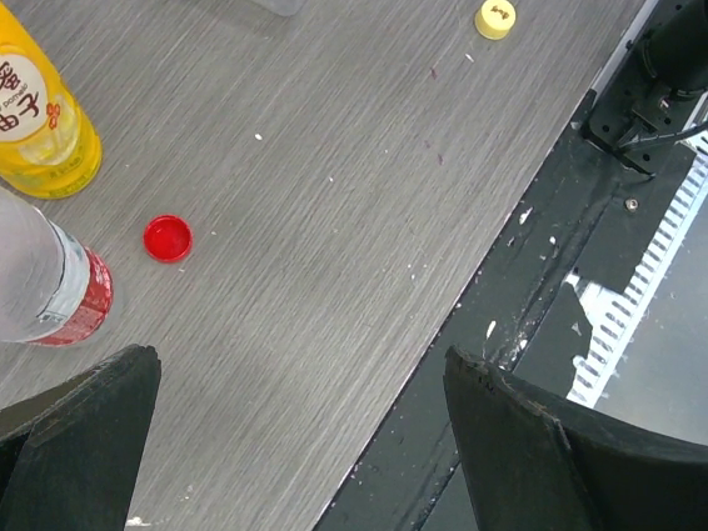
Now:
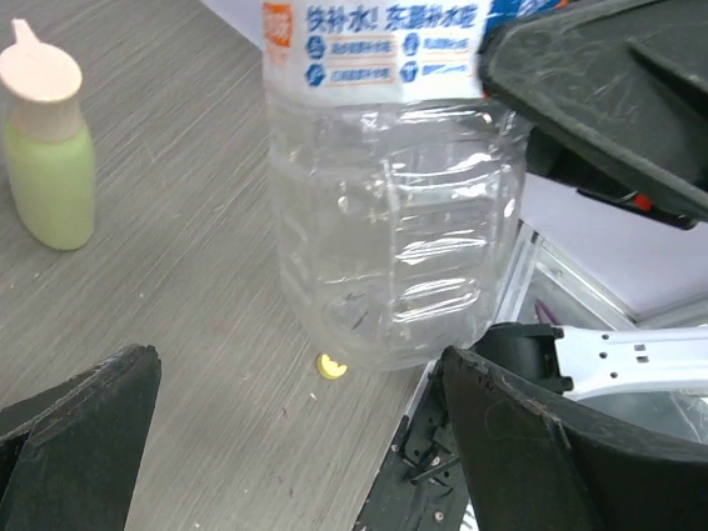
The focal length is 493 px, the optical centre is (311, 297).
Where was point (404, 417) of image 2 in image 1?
[590, 92]
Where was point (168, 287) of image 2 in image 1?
out of view
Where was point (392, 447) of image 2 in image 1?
[571, 124]
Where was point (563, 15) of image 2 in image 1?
out of view
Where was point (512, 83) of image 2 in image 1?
out of view
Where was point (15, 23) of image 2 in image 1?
out of view
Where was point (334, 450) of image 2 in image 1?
[495, 119]
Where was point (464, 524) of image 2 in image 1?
[666, 220]
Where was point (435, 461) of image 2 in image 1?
[634, 140]
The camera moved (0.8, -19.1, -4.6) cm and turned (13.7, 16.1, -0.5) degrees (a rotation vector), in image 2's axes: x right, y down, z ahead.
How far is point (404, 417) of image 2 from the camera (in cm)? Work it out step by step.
Same point in image 1: (590, 92)
Lens distortion: small
With the camera's turn undone = (590, 92) rotated by (-13.7, -16.1, 0.5) degrees = (418, 235)
Parallax in y = 235 - 417 = -182 px
Pixels from centre = 235 - 297 = -62 px
Depth = (focal length * move down - pixels from centre * move ahead) / parallax = (493 * (-19.1) - (-62) * (-4.6)) / (-182) = (-9416.3 - 285.2) / (-182) = -9701.5 / (-182) = 53.3 cm
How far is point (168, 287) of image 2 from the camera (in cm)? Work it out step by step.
Same point in image 1: out of view, so can't triangulate
Estimated depth ≈ 47.7 cm
